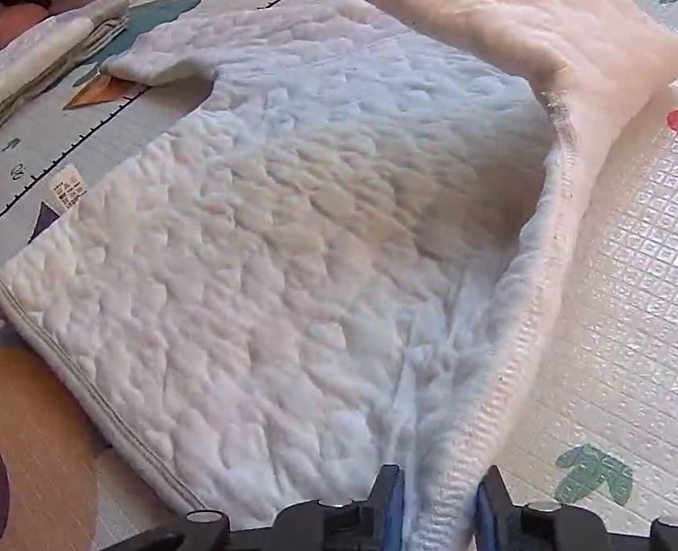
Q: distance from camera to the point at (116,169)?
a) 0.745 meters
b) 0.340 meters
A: b
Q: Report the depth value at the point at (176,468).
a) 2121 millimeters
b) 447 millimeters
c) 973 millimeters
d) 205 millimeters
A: d
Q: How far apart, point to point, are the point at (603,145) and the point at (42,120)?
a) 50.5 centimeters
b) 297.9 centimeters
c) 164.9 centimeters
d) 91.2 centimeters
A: a
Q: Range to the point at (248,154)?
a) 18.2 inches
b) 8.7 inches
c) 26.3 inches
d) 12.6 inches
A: d
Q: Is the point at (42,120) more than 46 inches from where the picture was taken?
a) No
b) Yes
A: a
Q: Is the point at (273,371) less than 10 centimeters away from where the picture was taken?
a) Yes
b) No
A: b
